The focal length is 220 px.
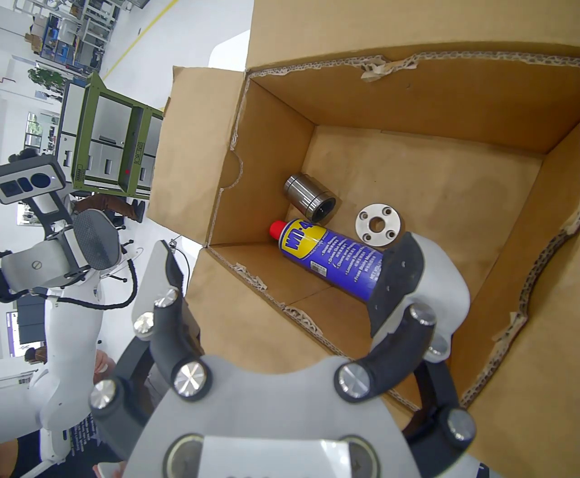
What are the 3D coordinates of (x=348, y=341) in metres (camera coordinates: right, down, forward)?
(0.060, 0.098, 0.193)

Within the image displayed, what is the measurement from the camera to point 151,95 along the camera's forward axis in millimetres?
2478

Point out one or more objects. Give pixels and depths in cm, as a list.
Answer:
- cylinder (310, 200): 31.2 cm
- can (326, 255): 28.0 cm

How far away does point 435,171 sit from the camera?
0.835 ft

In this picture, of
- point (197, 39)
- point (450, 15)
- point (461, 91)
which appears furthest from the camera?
point (197, 39)

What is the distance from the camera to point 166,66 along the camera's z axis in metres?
2.306

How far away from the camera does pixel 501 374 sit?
0.111 m

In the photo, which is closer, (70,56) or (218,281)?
(218,281)

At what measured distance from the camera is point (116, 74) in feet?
11.202

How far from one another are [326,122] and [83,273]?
362 millimetres

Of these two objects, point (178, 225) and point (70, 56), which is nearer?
point (178, 225)

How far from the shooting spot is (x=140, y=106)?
4.661 ft

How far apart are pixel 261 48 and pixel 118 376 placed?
29.1cm

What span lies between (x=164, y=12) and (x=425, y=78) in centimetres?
386.8

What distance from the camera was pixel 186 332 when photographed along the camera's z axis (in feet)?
0.248

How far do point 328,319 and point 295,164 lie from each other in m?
0.249

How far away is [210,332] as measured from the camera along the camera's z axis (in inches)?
10.75

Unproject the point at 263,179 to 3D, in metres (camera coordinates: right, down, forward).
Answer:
(-0.028, -0.080, 0.327)
